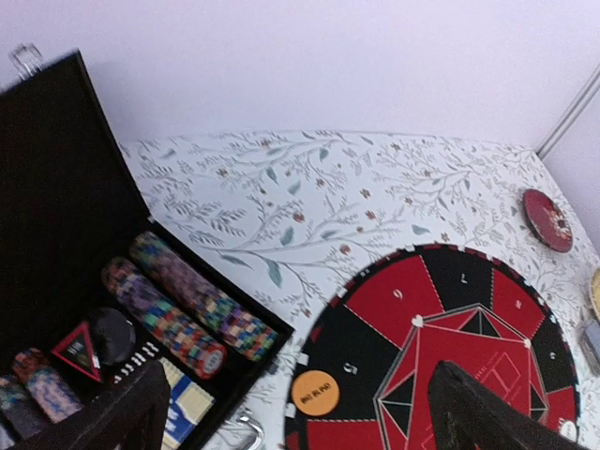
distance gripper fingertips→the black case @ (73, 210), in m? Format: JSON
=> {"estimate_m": 0.286}
